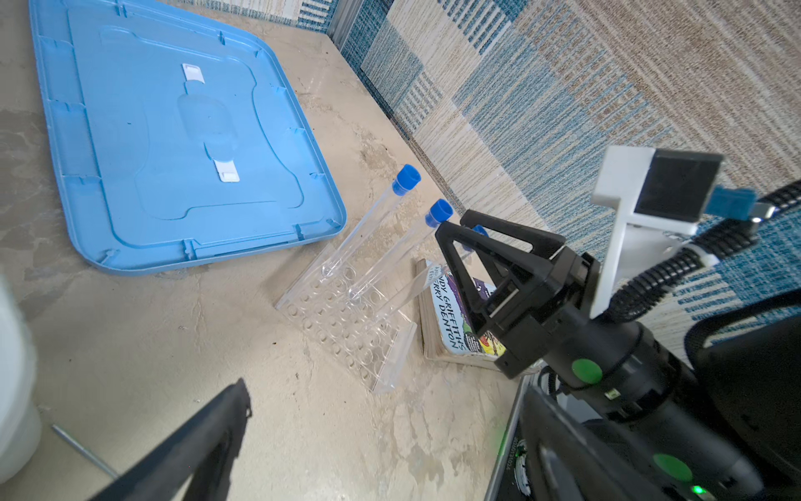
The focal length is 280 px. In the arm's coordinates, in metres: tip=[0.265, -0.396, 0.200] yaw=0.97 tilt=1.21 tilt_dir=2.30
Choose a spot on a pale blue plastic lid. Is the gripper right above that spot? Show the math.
Pale blue plastic lid: at (193, 176)
Going straight down, the gripper lands at: (252, 451)
Error right in the image ≈ -0.117 m
Error up in the image ≈ 0.208 m
Image right, in the arm's axes = (cos(yaw), sin(yaw)) = (cos(0.97), sin(0.97)) = (0.565, 0.825)
Image up, in the arm's axes = (-sin(yaw), cos(yaw)) = (-0.825, 0.565)
Move = error right × image right + error up × image up = -0.117 × (0.565, 0.825) + 0.208 × (-0.825, 0.565) = (-0.238, 0.021) m
New position = tip + move = (0.265, -0.396) + (-0.238, 0.021) = (0.027, -0.375) m
Length of the move = √((-0.238)² + 0.021²) = 0.239 m
Lined up (within 0.02 m)? 0.239 ≥ 0.02, so no
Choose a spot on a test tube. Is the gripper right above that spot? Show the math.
Test tube: at (440, 206)
Going straight down, the gripper lands at: (252, 451)
Error right in the image ≈ 0.063 m
Error up in the image ≈ 0.135 m
Image right, in the arm's axes = (cos(yaw), sin(yaw)) = (cos(0.97), sin(0.97)) = (0.565, 0.825)
Image up, in the arm's axes = (-sin(yaw), cos(yaw)) = (-0.825, 0.565)
Move = error right × image right + error up × image up = 0.063 × (0.565, 0.825) + 0.135 × (-0.825, 0.565) = (-0.076, 0.128) m
New position = tip + move = (0.265, -0.396) + (-0.076, 0.128) = (0.189, -0.268) m
Length of the move = √((-0.076)² + 0.128²) = 0.149 m
Lined up (within 0.02 m)? 0.149 ≥ 0.02, so no
